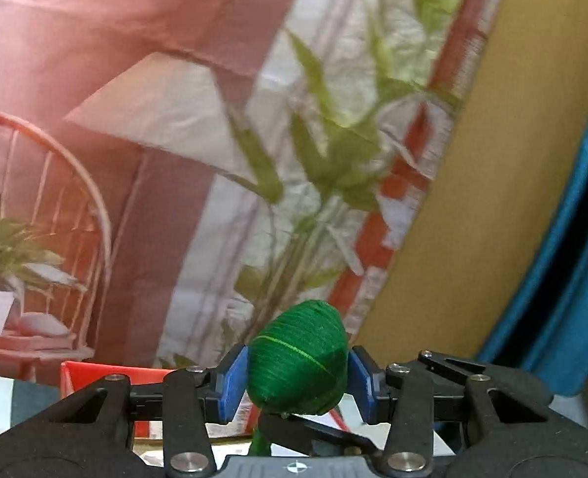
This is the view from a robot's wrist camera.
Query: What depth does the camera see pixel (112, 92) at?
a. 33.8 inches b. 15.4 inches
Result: b. 15.4 inches
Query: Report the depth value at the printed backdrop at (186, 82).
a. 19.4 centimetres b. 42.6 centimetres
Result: b. 42.6 centimetres
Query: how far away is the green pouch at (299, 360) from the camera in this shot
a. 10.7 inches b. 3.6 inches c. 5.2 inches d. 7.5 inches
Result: c. 5.2 inches
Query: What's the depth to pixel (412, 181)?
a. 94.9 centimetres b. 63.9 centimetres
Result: b. 63.9 centimetres
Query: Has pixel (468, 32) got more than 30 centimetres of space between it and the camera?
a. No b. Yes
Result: b. Yes
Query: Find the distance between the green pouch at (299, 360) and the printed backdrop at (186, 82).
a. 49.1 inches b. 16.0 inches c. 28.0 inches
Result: b. 16.0 inches
